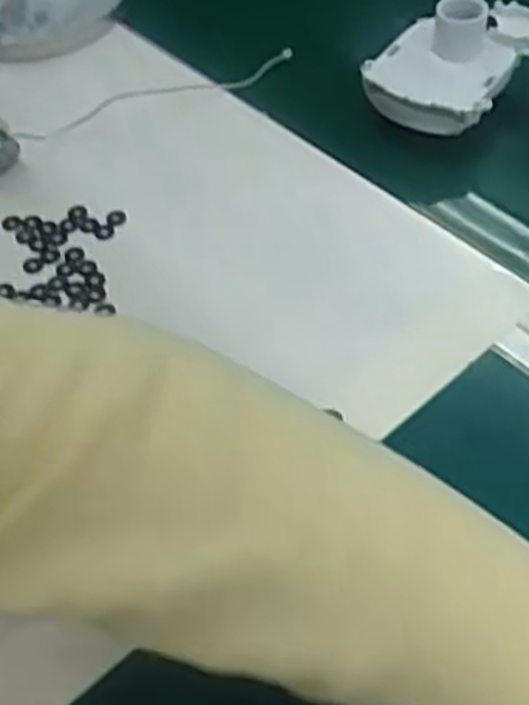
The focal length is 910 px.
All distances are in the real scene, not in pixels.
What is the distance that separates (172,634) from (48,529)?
0.144ft

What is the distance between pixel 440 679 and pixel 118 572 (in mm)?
87

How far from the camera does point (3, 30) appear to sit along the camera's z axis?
22.96 inches

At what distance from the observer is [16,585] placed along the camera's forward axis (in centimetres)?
24.4

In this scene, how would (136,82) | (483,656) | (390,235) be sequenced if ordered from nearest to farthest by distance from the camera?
(483,656)
(390,235)
(136,82)

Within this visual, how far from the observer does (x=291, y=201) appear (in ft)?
1.57

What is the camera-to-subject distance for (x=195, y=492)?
238 mm

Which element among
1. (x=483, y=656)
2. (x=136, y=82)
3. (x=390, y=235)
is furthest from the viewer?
(x=136, y=82)

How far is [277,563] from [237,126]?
33.0 centimetres

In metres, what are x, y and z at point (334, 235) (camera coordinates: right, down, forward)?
(0.035, -0.059, 0.465)

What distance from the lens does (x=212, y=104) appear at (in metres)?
0.52

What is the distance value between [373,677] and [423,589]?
1.07 inches

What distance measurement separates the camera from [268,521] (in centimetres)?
23.5

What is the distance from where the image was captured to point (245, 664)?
24.2cm

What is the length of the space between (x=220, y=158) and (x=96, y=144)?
72 millimetres

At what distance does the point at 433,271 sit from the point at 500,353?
0.168ft

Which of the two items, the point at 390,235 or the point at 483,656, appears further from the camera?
the point at 390,235

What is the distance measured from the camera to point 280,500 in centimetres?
23.6

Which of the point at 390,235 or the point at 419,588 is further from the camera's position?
the point at 390,235

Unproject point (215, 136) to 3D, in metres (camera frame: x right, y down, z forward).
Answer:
(-0.027, -0.118, 0.503)

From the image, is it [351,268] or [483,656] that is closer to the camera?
[483,656]

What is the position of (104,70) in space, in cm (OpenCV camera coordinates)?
(-9.7, -17.0, 55.1)

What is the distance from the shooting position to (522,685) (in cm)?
22.5
